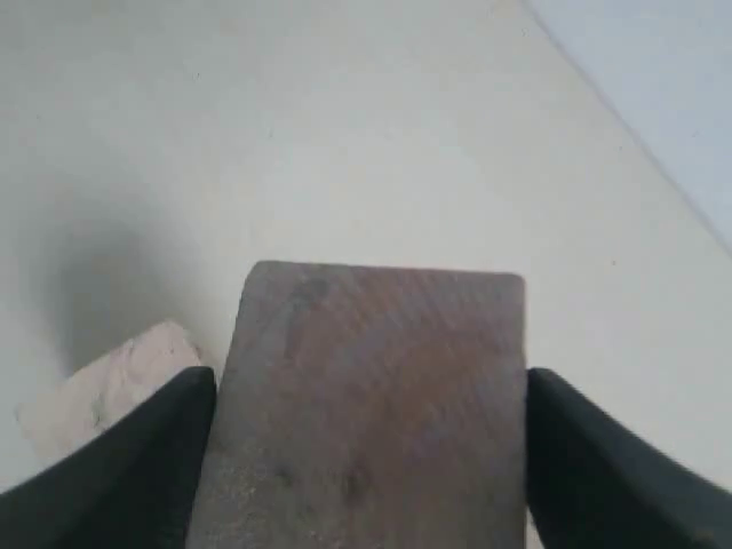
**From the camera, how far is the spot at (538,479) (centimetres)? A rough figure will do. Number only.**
11

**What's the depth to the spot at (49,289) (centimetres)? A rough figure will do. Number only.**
35

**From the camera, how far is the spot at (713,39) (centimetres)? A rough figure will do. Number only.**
32

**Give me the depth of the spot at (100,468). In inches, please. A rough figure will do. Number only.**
3

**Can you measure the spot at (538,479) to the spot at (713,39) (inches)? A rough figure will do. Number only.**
12

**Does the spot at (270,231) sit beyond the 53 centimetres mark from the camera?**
no

